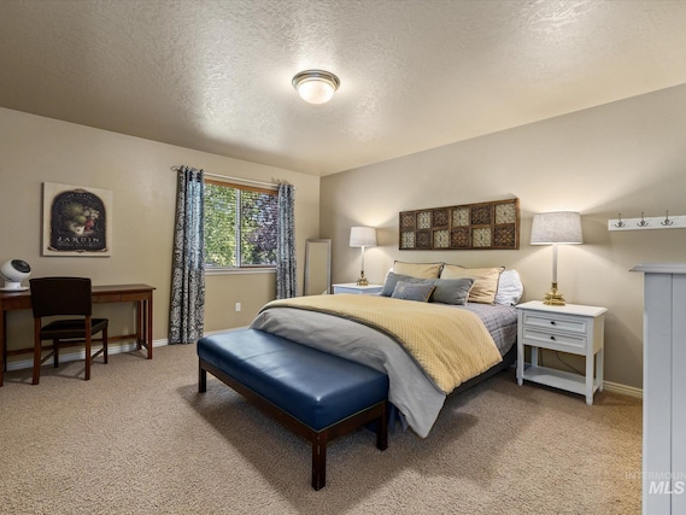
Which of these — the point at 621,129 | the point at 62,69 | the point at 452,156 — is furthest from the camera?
the point at 452,156

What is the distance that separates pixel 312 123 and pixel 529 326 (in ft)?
9.04

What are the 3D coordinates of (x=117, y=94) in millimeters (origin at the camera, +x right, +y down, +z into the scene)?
(-1891, -1362, 2750)

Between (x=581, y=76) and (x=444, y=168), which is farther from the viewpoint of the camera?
(x=444, y=168)

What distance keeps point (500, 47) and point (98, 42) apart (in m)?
2.54

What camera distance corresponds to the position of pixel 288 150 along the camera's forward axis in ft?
14.0

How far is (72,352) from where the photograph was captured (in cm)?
341

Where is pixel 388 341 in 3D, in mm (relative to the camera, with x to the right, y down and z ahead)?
(278, 522, 2120)

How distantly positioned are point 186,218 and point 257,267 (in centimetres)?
124

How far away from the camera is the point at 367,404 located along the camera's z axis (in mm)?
1869

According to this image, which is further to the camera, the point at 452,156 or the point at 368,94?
the point at 452,156

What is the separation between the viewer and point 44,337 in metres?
2.75

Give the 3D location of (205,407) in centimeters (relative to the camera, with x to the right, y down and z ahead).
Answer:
(-101, 110, 244)

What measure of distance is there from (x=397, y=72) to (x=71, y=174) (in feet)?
11.1

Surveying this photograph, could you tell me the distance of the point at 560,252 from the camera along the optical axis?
3314 mm

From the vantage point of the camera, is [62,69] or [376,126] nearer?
[62,69]

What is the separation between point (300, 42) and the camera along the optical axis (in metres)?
2.11

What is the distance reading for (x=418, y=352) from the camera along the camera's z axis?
2056 millimetres

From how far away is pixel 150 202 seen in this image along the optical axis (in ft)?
13.0

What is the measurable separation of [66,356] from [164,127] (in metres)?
2.58

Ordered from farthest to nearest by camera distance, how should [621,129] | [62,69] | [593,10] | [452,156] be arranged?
[452,156] → [621,129] → [62,69] → [593,10]

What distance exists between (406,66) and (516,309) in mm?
2232

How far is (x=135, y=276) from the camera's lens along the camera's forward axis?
12.6 feet
